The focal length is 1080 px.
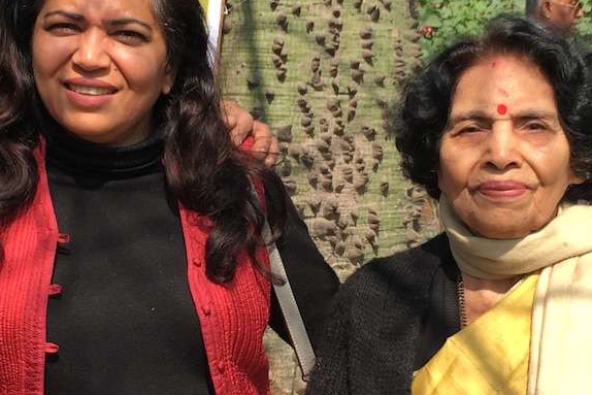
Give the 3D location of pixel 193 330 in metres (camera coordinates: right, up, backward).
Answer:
(-0.21, -0.27, -2.22)

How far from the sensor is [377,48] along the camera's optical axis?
3.97 meters

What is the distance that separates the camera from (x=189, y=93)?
2.47 m

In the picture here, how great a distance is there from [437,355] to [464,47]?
67 centimetres

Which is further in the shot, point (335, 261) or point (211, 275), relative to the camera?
point (335, 261)

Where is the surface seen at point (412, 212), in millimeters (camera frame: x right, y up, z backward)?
(440, -59, -4109)

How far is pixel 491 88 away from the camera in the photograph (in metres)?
2.28

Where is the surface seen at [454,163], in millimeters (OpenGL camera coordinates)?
(335, 72, -2291)

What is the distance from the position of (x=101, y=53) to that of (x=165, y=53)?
0.55ft

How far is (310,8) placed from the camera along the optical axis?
151 inches

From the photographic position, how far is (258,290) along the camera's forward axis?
2.34 meters

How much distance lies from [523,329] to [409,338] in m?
0.24

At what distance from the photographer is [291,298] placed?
2413 mm

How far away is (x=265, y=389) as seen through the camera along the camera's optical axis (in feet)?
7.84

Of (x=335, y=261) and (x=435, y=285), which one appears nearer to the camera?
(x=435, y=285)

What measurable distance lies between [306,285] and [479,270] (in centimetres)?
42

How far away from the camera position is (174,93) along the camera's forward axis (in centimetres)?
249

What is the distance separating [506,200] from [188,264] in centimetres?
67

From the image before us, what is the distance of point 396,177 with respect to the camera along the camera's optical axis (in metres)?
4.06

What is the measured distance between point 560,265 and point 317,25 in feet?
6.19
